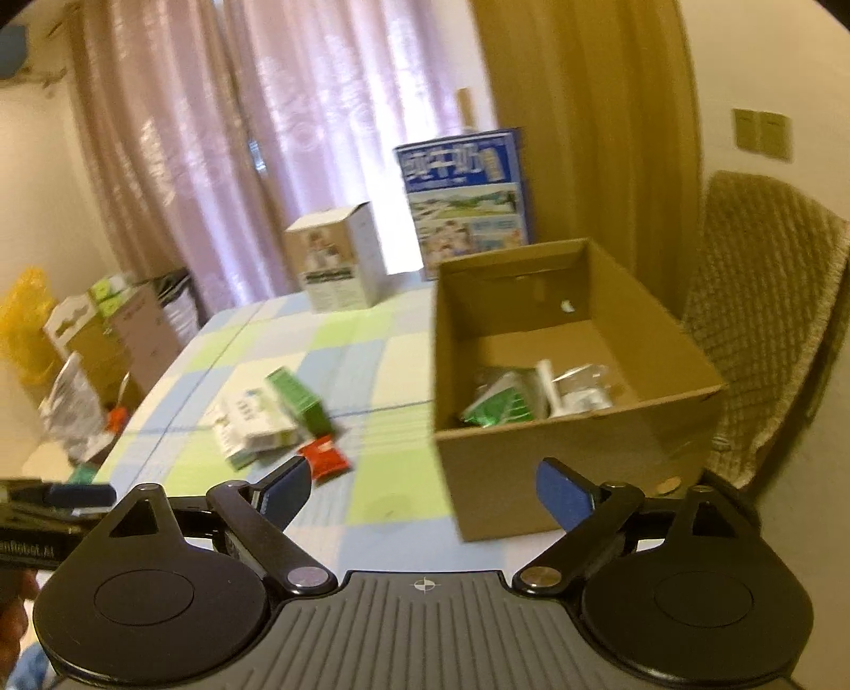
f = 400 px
Is it the green leaf packet near (500, 409) or the white tube near (547, 388) that's farther from the camera? Answer: The white tube.
What's the camera depth reading for the red packet near (324, 457)? Give it in cm. Answer: 42.2 centimeters.
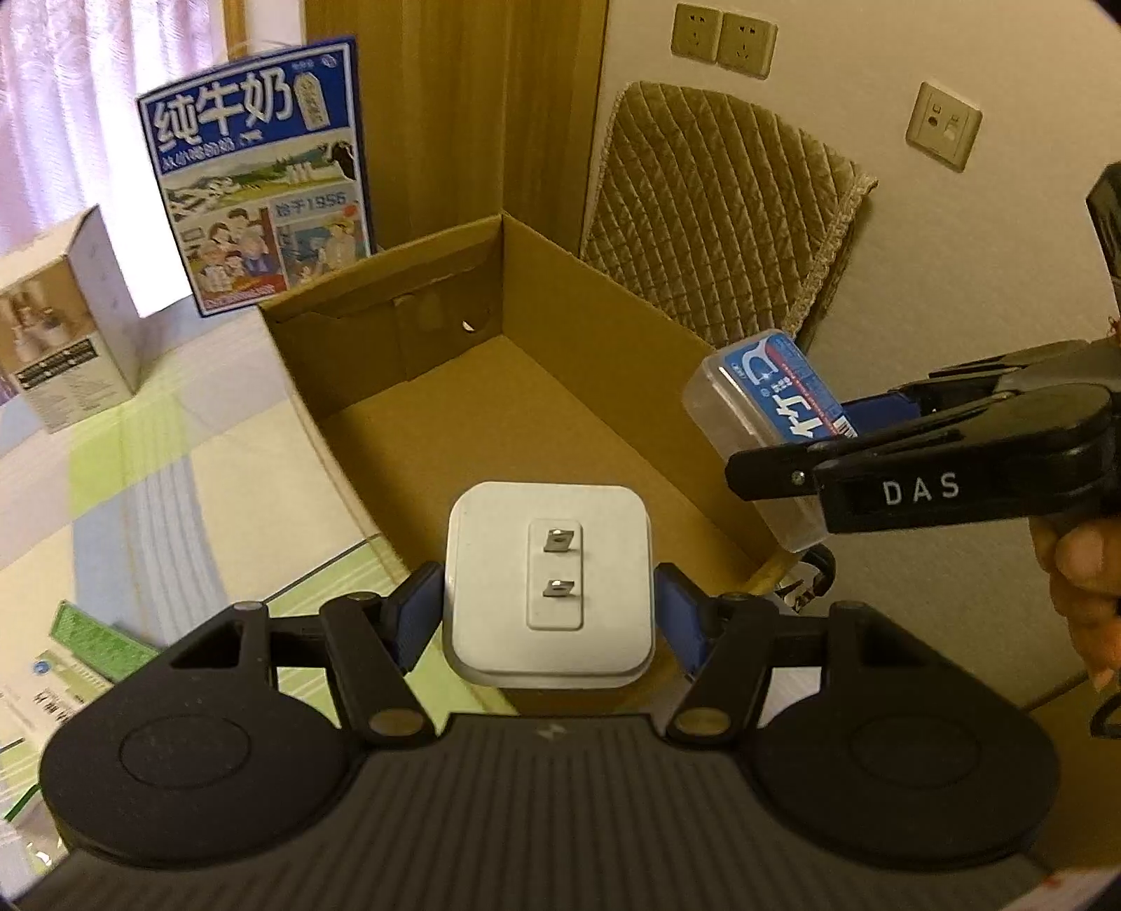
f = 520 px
Is it the open cardboard box near (393, 351) or the white plug adapter near (551, 505) that's farther from the camera? Answer: The open cardboard box.
What's the camera depth reading for the checked tabletop near (176, 456)? Give it in cm. Answer: 37.5 centimeters.
